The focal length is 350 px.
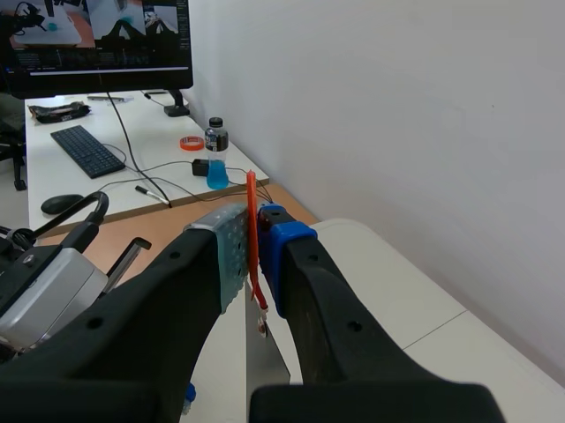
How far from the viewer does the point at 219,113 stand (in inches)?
56.07

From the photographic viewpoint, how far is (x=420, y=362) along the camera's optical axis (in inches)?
17.65

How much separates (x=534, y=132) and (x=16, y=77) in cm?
139.3

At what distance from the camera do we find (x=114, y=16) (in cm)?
111.3

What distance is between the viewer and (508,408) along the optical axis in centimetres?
41.1

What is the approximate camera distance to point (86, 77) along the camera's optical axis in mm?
1169

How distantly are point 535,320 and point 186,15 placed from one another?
1327 mm

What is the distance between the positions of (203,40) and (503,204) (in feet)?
4.150

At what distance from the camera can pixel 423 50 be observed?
0.620 meters

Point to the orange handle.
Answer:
(251,189)

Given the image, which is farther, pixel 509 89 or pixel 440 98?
pixel 440 98

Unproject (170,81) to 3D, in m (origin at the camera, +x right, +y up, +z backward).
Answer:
(-0.443, 0.486, -1.301)

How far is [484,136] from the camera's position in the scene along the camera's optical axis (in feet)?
1.866

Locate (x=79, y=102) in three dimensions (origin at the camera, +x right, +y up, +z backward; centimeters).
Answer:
(-89.4, 46.0, -146.9)

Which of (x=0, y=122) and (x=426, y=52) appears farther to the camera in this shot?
(x=0, y=122)

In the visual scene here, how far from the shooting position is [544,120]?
494 millimetres

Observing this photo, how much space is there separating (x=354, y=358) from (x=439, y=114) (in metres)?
0.658

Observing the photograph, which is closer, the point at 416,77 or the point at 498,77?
the point at 498,77
